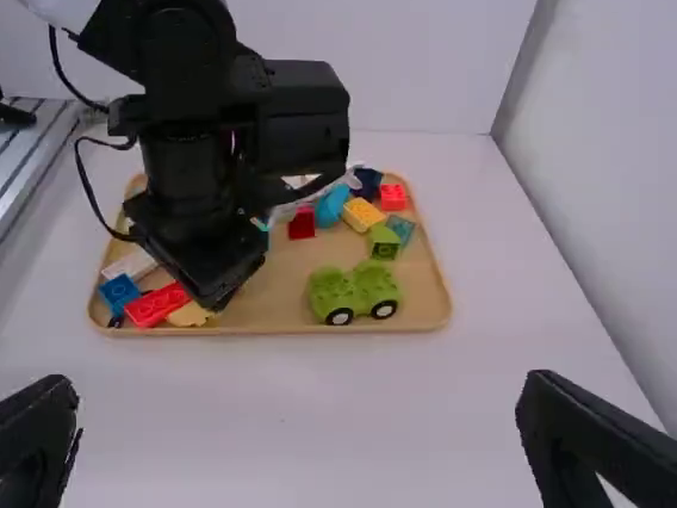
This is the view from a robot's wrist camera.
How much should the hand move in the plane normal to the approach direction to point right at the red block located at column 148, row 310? left: 15.0 cm and down: 20.5 cm
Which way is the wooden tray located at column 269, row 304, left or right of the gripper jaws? left
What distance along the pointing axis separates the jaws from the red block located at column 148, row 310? 31.2 cm
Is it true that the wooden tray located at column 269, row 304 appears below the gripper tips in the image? no
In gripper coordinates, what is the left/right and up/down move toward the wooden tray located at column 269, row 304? left: 3.1 cm and down: 21.9 cm
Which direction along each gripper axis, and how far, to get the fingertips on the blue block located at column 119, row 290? left: 18.1 cm, down: 19.0 cm and forward: 32.5 cm
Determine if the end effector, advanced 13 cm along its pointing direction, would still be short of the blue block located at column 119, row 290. yes
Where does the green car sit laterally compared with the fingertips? right: 4.3 cm
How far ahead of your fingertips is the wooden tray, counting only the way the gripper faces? 34.3 cm
